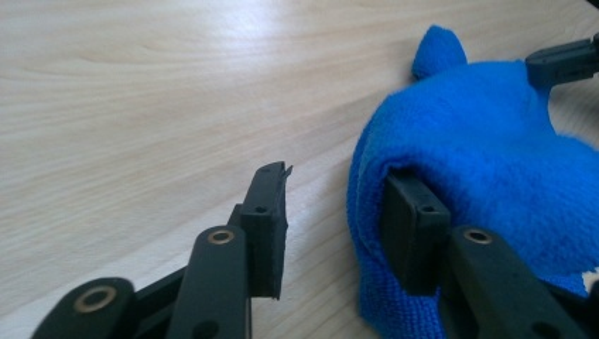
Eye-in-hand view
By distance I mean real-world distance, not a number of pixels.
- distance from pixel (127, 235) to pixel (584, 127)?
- ~32.9 cm
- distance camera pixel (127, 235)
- ~11.8 cm
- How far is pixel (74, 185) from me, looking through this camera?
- ~12.2 cm
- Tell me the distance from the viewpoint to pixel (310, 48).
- ~20.4 cm
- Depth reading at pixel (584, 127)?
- ~24.7 cm
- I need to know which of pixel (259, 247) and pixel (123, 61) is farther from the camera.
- Pixel (123, 61)
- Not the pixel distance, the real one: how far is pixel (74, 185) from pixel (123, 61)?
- ~7.3 cm
